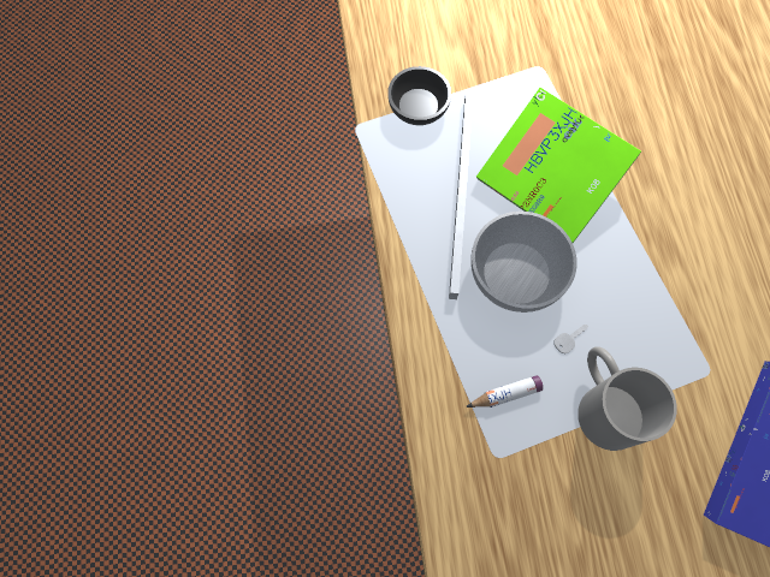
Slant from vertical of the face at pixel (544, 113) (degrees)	67
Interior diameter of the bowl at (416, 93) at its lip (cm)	7.5
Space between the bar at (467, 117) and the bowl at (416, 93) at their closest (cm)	2.0
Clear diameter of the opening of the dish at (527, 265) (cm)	11.4
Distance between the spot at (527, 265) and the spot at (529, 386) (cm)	15.5
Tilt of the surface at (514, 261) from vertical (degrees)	90
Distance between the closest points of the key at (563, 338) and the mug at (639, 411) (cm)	3.1
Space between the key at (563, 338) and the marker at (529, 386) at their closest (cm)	4.4
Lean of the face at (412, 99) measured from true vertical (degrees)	90
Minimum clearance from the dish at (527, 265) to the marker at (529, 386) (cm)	7.3
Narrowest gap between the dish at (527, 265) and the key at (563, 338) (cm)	3.9
